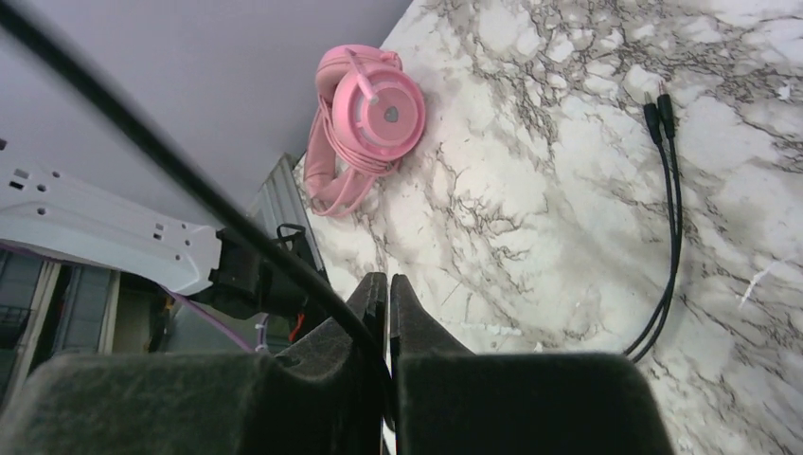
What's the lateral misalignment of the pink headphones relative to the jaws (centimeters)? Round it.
Just about 3 cm to the left.
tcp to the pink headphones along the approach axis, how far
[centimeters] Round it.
That'd be 27 cm.
